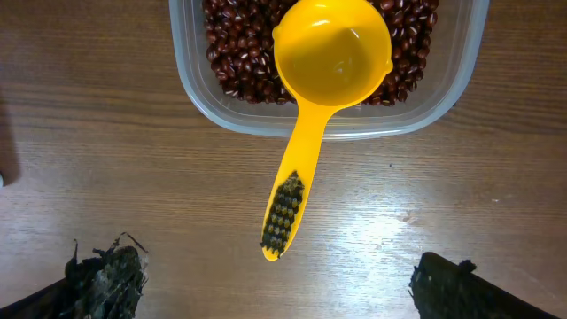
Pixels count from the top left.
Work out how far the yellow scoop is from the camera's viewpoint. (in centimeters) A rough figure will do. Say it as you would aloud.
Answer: sixteen centimetres
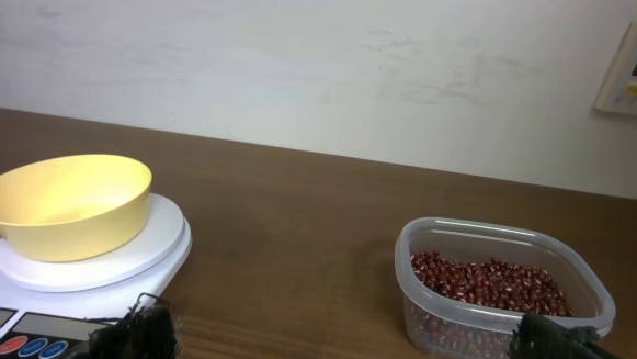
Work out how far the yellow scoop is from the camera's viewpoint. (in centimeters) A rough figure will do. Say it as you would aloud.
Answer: thirty-four centimetres
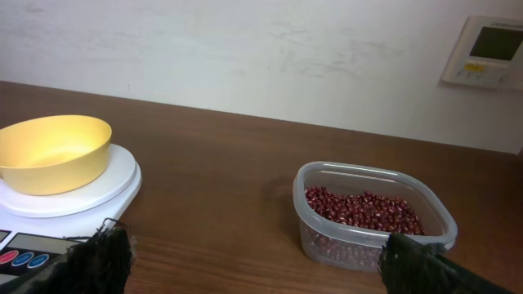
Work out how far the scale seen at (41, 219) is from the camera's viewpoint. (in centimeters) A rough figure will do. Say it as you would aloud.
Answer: twenty-seven centimetres
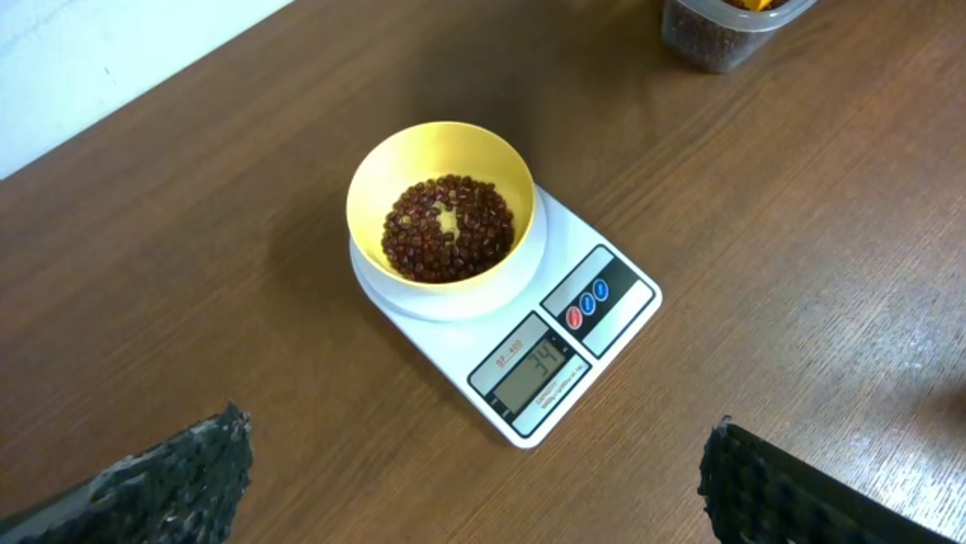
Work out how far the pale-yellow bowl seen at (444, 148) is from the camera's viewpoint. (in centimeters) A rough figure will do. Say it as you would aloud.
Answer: thirty-five centimetres
